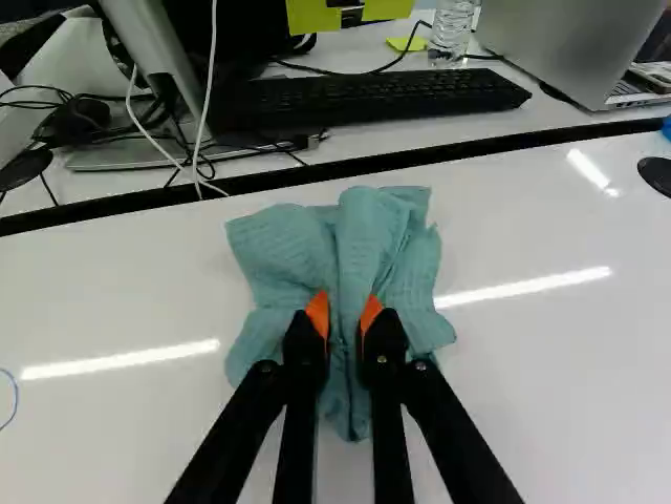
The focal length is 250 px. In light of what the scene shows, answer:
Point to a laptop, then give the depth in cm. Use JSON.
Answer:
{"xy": [577, 47], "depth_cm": 34.2}

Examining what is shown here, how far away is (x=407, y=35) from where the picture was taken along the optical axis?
550mm

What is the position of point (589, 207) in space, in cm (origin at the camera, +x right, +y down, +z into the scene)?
(26.4, -5.8, 26.4)

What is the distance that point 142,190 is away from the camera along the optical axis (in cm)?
28.8

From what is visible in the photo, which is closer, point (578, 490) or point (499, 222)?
point (578, 490)

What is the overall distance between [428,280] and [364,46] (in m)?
0.569

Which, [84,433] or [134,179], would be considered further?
[134,179]

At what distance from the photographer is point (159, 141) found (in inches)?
12.73

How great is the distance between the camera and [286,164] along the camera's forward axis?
0.309 metres

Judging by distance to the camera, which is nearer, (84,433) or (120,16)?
(84,433)

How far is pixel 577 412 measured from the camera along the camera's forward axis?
0.161 m

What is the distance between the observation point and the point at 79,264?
0.777 feet

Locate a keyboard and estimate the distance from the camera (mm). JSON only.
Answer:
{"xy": [368, 98], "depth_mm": 335}

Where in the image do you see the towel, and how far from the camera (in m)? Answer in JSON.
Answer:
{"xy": [288, 247], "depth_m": 0.191}

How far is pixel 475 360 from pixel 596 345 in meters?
0.096

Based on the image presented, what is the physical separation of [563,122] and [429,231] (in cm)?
32.0

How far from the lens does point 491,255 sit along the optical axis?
233 mm

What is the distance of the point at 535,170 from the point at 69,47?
632 millimetres

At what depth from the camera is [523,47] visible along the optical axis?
41.5 cm

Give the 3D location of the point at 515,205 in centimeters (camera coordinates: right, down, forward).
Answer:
(18.4, -6.0, 26.7)
